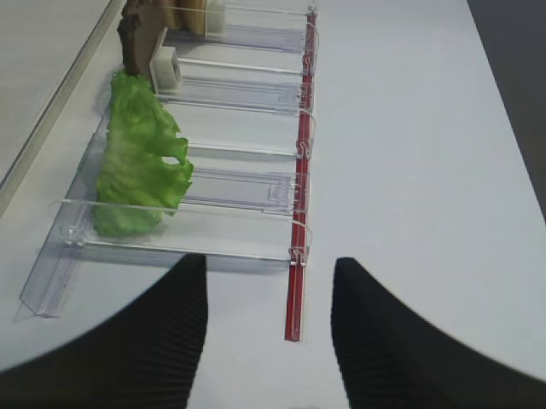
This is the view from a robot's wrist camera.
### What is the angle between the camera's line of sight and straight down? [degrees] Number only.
34

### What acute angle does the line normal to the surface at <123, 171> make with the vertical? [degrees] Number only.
57

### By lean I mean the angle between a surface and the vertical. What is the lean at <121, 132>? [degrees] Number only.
39

